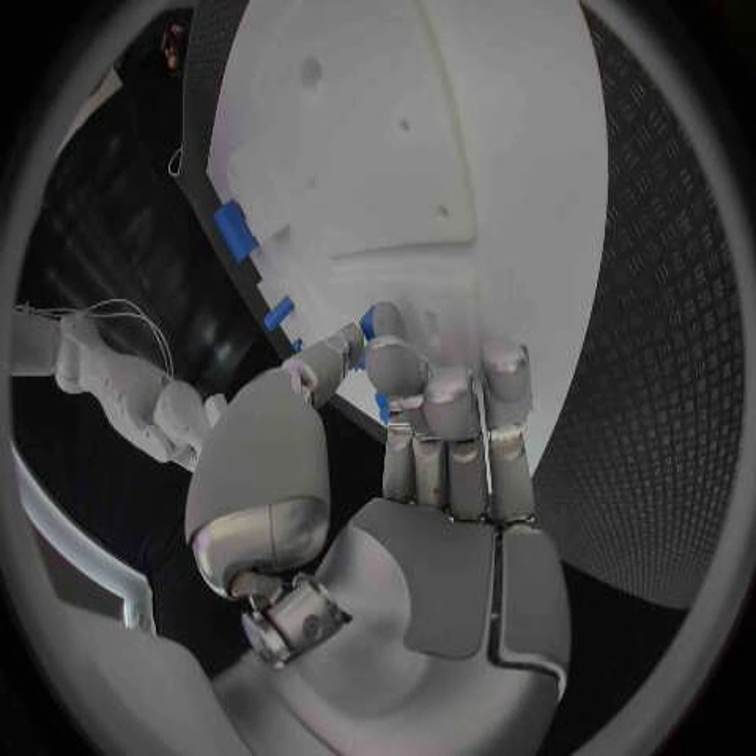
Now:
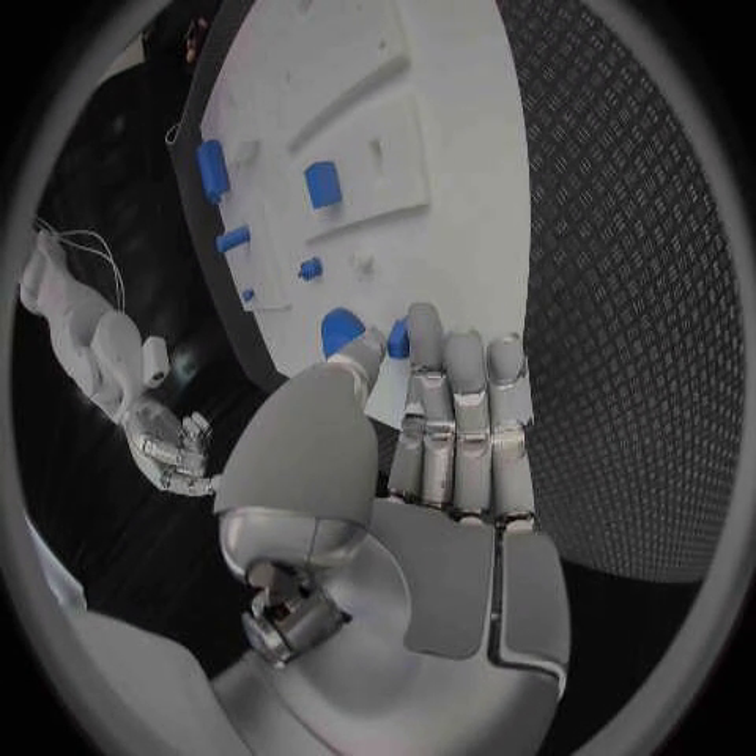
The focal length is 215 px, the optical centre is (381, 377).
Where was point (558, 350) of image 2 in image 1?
[567, 467]
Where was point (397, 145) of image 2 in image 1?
[455, 326]
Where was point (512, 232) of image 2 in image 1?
[546, 409]
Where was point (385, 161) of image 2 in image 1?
[442, 332]
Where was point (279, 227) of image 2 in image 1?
[326, 309]
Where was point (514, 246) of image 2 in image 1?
[545, 417]
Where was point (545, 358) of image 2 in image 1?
[557, 467]
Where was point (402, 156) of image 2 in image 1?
[459, 337]
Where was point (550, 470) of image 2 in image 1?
[556, 516]
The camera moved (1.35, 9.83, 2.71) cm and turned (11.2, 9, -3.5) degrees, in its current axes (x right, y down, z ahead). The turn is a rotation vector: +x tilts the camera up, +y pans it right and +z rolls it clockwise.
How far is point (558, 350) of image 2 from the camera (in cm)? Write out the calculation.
In image 1: (567, 467)
Lens distortion: too large to triangulate
Estimated depth ~ 9.8 cm
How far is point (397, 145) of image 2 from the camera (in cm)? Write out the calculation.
In image 1: (455, 326)
Lens distortion: too large to triangulate
Estimated depth ~ 8.6 cm
